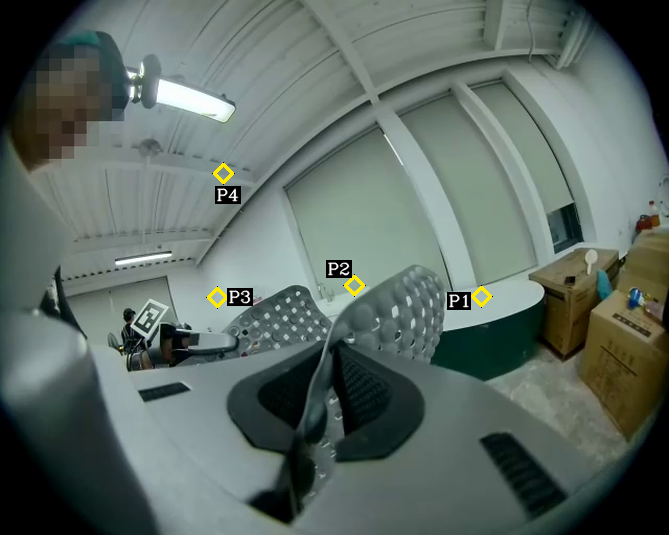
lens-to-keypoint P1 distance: 0.97 m
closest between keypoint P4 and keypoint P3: keypoint P4
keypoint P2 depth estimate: 1.86 m
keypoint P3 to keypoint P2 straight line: 3.79 m
